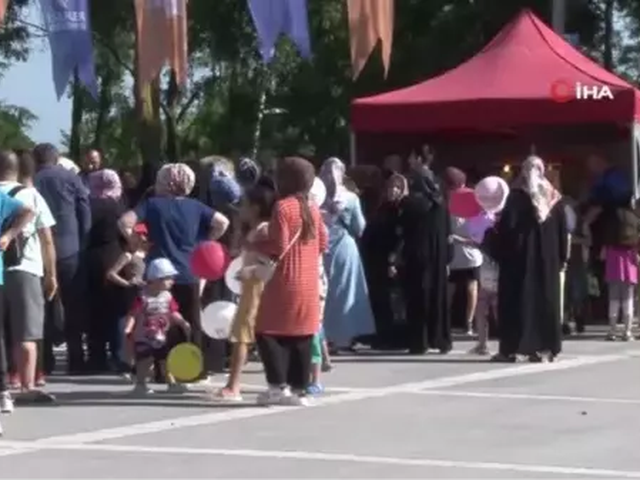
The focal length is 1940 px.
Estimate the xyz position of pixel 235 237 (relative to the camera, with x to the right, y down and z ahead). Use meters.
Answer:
(-0.66, -0.02, 15.31)

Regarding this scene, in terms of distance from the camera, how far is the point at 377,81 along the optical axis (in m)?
35.9

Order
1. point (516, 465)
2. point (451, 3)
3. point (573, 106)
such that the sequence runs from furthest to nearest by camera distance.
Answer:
point (451, 3)
point (573, 106)
point (516, 465)

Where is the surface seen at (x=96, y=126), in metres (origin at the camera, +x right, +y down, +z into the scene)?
(-5.74, -2.92, 49.65)

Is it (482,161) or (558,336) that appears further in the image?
(482,161)

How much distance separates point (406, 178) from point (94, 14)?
16.2m

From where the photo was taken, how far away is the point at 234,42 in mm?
37851

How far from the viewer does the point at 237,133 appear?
45816 millimetres

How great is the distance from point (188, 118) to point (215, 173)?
40.2 metres

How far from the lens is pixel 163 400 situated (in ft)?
44.7

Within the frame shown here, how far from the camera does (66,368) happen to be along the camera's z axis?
1634cm

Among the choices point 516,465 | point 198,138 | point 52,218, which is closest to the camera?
point 516,465

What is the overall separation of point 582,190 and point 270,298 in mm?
9803

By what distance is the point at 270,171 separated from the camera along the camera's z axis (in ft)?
53.0

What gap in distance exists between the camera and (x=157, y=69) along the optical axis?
17.7 metres

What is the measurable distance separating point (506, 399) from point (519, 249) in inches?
112

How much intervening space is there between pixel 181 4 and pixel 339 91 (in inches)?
930

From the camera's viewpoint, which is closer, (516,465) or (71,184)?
(516,465)

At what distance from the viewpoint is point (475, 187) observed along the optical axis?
1919 cm

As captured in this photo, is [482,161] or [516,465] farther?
[482,161]

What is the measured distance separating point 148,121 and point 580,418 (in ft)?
71.1

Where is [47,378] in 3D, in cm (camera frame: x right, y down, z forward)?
(-220, 112, 1564)

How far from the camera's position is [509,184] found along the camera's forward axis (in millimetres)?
18629
